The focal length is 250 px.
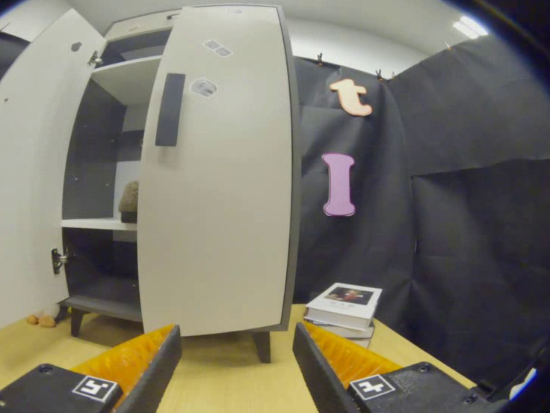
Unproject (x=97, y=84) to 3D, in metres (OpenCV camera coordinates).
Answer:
(-0.456, -0.414, 0.444)

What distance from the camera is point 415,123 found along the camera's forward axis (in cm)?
100.0

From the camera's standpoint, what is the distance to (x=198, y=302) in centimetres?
34.7

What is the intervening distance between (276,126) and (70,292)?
0.59 m

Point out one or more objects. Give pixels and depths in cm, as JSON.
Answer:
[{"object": "tall white shoe cabinet", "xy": [215, 177], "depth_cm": 37.7}, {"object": "light yellow wooden floor", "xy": [230, 408], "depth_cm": 23.9}]

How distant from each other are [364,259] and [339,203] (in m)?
0.31

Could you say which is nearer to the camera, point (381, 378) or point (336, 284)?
point (381, 378)

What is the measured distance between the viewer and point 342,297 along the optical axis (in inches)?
25.46

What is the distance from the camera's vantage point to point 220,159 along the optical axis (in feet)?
1.25

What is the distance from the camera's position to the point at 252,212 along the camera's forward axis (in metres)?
0.40

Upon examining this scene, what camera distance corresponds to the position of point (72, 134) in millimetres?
382

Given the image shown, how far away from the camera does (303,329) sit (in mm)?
130

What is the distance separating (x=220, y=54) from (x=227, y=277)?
49.2cm

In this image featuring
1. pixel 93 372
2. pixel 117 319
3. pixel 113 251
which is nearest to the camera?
pixel 93 372

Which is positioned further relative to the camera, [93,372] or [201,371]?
[201,371]

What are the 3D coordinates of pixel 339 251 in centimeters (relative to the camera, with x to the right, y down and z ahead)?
(28.6, 20.9, 99.8)

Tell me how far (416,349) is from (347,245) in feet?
1.98

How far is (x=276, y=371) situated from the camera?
36.2 centimetres
